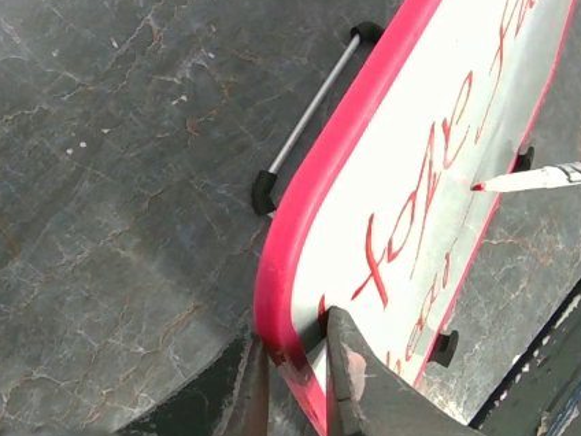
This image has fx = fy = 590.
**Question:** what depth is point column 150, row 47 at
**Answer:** 12.5in.

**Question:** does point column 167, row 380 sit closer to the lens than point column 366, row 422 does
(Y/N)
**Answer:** N.

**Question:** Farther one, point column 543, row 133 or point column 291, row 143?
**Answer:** Point column 543, row 133.

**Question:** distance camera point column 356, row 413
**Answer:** 3.2in.

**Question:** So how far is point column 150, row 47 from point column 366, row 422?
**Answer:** 10.9in.

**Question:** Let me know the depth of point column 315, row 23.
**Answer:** 14.8in.

